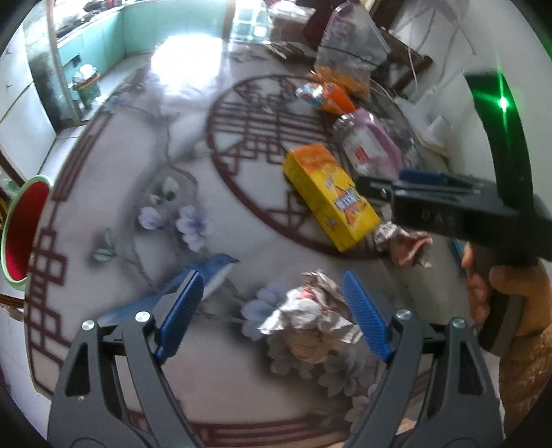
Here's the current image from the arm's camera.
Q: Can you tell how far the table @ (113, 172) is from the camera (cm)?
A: 21.7 cm
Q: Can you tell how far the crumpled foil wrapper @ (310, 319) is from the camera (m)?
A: 0.151 m
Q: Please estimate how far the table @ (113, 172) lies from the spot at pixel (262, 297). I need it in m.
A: 0.244 m
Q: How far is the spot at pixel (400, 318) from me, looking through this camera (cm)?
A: 6.8 cm
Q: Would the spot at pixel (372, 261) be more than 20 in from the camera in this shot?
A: nope
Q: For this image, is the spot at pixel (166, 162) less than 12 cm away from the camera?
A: nope
